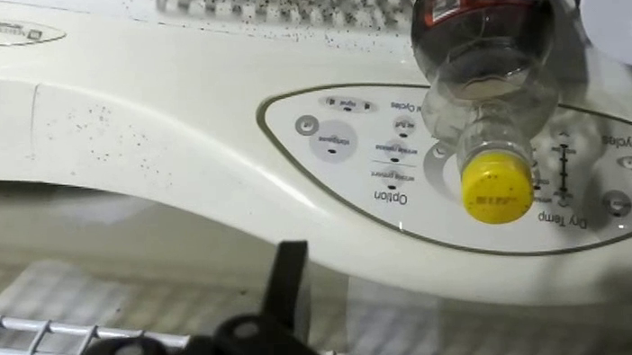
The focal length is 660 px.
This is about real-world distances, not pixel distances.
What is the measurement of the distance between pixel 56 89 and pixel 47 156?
0.073 m

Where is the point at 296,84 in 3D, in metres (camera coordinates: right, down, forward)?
(-0.015, -0.075, 0.538)

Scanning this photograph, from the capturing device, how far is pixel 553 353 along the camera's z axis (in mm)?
755

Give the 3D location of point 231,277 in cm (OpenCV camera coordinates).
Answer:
(-10.6, 12.8, 85.1)

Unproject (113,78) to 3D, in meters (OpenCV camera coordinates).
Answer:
(-0.160, -0.079, 0.542)

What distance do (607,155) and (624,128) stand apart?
0.030 meters

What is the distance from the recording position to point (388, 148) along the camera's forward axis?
20.14 inches

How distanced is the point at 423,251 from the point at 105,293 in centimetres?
50.5

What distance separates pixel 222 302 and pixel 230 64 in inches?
14.91

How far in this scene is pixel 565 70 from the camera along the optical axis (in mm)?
524

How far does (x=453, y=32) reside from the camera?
427 millimetres

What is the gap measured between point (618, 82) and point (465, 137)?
252mm

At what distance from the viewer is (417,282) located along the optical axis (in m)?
0.495

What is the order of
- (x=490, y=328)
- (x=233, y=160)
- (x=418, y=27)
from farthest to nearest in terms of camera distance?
(x=490, y=328), (x=233, y=160), (x=418, y=27)

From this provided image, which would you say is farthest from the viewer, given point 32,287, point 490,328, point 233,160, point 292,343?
point 32,287

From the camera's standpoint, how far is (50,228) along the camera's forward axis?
2.984 feet

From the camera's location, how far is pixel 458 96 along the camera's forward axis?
413 millimetres

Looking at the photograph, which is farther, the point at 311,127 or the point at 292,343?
the point at 311,127

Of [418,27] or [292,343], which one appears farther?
[418,27]

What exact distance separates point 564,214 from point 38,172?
447 mm

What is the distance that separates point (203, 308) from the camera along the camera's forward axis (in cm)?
82.7

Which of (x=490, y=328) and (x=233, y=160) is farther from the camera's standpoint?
(x=490, y=328)

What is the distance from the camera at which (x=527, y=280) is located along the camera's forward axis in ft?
1.593
